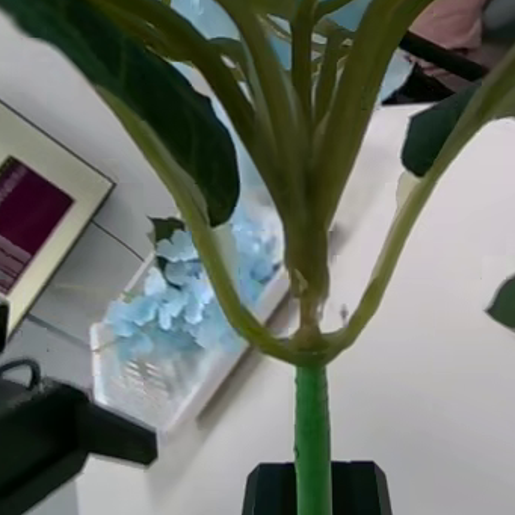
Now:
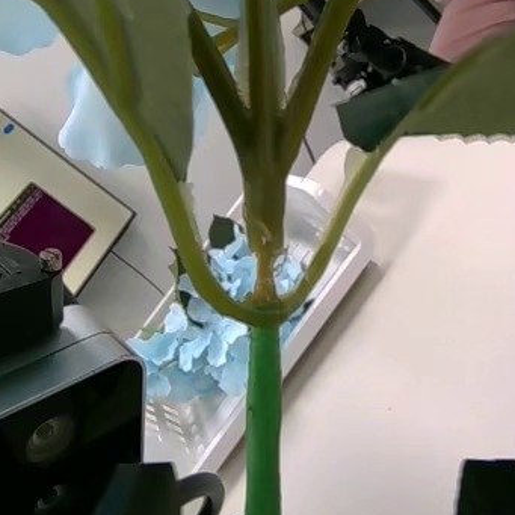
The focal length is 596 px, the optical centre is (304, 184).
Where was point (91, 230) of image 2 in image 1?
[71, 201]
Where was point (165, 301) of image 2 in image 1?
[145, 267]
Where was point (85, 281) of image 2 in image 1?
[67, 251]
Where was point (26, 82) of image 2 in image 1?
[1, 54]
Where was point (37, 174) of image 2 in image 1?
[15, 147]
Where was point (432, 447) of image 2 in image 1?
[384, 387]
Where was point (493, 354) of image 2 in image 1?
[437, 304]
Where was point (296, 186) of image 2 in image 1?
hidden
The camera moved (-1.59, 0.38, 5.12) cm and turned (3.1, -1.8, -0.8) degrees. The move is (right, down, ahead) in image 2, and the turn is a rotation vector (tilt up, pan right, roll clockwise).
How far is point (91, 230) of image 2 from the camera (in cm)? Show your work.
Match in image 1: (71, 201)
Lens distortion: small
With the camera's turn undone = (71, 201) rotated by (-3.1, 1.8, 0.8) degrees = (91, 230)
Disparity in x = 91 - 91 = 0 px, too small to triangulate
Depth by eye ≈ 215.7 cm
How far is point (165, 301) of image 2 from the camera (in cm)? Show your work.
Match in image 1: (145, 267)
Lens distortion: small
With the camera's turn undone = (145, 267) rotated by (-3.1, 1.8, 0.8) degrees = (162, 297)
Disparity in y = 297 - 301 = -4 px, too small to triangulate
Depth by eye ≈ 84.5 cm
